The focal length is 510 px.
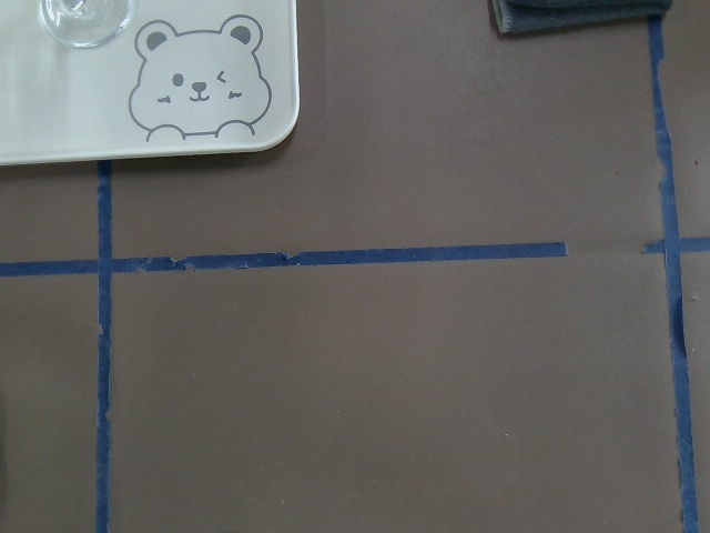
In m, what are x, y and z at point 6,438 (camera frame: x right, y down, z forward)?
(-0.246, 0.122, 0.359)

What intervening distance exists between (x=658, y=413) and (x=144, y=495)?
0.35 metres

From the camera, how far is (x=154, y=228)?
1.203 ft

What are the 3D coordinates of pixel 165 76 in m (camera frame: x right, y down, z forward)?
(-0.139, -0.138, 0.374)

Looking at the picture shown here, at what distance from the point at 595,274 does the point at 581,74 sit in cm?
14.3

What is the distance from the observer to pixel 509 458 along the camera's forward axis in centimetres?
34.7

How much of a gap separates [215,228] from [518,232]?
21.3cm

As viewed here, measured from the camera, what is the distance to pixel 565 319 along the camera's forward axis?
35.2cm

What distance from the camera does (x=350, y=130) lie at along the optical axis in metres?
0.37

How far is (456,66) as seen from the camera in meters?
0.37

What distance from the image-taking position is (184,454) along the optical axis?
35.4cm

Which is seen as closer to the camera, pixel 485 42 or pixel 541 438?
pixel 541 438

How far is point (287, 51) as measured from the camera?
0.37 meters

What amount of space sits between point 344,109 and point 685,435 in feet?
1.06

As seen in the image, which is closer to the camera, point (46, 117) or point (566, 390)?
point (566, 390)

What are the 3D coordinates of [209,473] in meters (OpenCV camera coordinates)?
(-0.101, 0.143, 0.352)

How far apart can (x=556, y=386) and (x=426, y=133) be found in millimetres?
197

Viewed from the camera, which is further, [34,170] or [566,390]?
[34,170]

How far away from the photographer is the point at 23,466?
357 mm

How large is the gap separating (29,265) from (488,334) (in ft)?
1.08

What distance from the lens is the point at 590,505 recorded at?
13.47 inches
